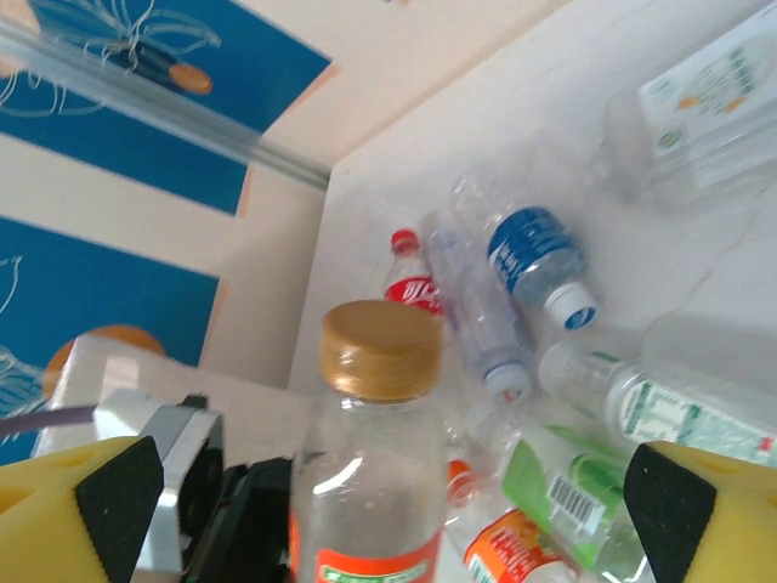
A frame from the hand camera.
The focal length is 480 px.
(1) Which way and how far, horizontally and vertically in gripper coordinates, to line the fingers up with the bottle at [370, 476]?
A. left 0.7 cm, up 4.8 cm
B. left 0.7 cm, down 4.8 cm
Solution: B
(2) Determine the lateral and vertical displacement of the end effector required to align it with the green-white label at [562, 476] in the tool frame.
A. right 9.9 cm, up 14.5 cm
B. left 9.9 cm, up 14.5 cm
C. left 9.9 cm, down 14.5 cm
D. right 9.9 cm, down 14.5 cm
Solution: D
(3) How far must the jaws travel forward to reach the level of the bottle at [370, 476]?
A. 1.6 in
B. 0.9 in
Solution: A
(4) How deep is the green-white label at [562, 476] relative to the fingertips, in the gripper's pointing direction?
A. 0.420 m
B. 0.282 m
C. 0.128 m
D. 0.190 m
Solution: C
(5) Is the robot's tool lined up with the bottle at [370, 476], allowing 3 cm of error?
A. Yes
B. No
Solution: B
